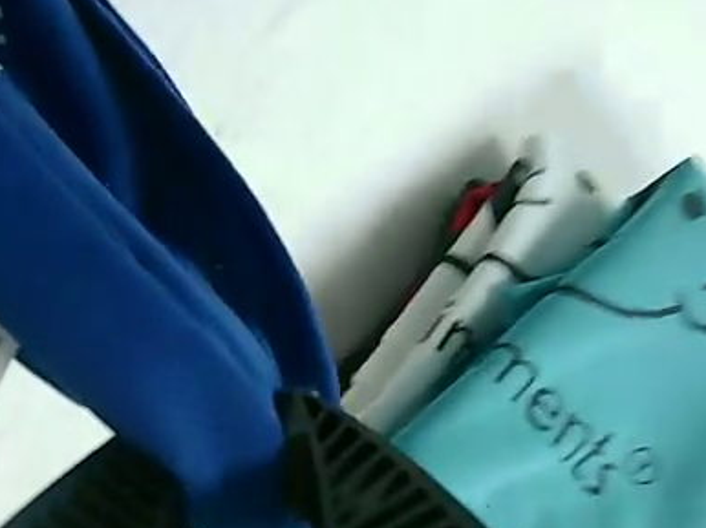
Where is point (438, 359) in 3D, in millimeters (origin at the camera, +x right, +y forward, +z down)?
(26, 255, 29)

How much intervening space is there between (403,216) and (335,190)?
0.028 metres

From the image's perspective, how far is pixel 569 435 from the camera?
0.255 metres

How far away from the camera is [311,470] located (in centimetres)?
11.4

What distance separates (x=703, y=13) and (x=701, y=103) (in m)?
0.035

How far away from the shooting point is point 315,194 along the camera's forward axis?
0.285 meters

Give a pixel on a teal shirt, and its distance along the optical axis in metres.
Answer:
(646,411), 0.265 metres

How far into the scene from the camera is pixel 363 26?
11.16 inches

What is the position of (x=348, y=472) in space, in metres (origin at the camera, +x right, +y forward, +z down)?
(-0.001, 0.111, 0.028)

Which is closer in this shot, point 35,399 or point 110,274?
point 110,274

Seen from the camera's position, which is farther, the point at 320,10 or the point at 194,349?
the point at 320,10

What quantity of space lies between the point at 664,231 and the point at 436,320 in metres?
0.076

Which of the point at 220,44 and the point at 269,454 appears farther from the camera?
the point at 220,44

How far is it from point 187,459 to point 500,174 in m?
0.222

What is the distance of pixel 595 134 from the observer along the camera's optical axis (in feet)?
1.078

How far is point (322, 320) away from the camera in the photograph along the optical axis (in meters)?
0.293

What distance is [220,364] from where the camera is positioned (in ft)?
0.386

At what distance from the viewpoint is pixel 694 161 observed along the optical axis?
27.5 centimetres
